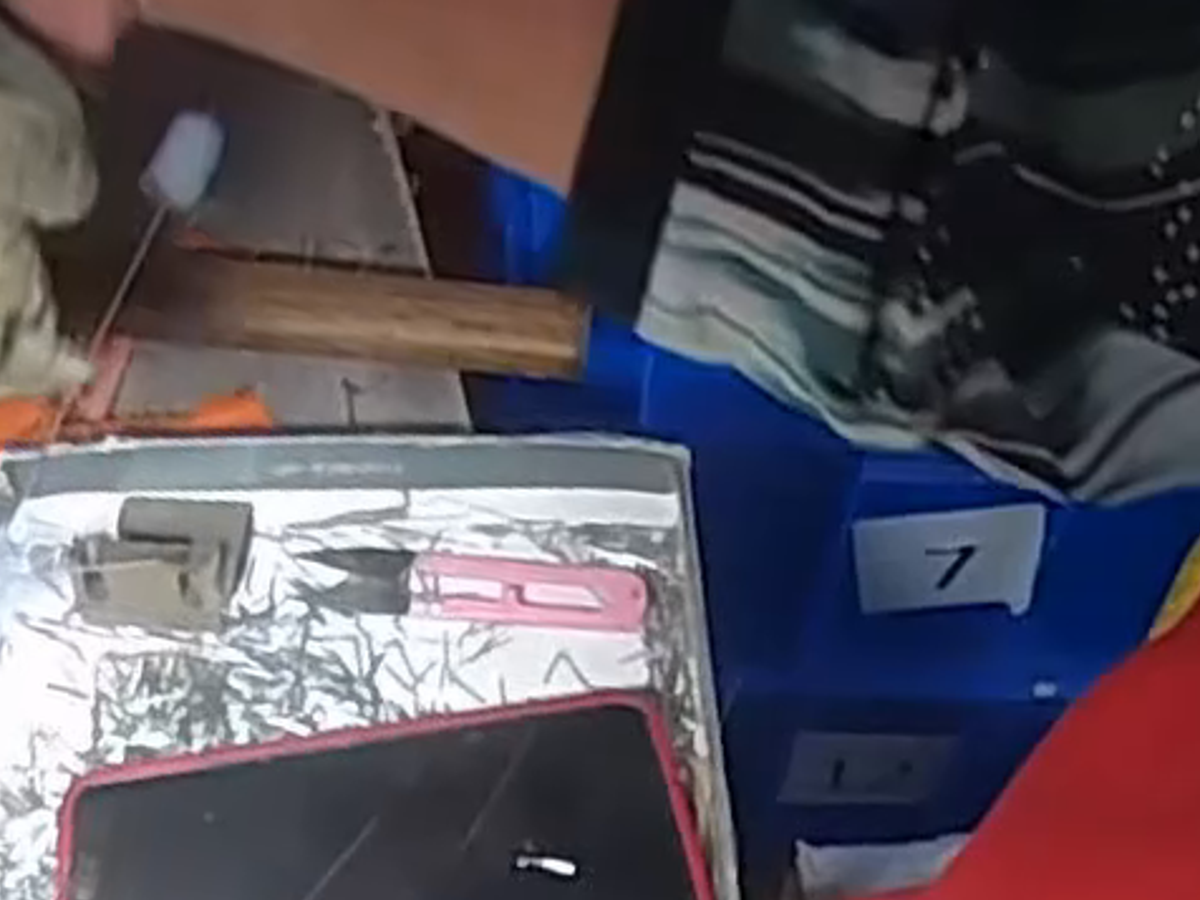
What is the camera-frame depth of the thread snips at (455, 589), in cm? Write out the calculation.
Edge pixels: (303, 559), (648, 587)
Actual size parallel to the image plane ≈ 10.3 cm
Size in pixels = √((648 - 303)² + (587 - 559)²) = 346 px
Focal length ≈ 1660 px
Distance from the camera = focal length × actual size / size in pixels = 1660 × 10.3 / 346 = 49.4 cm
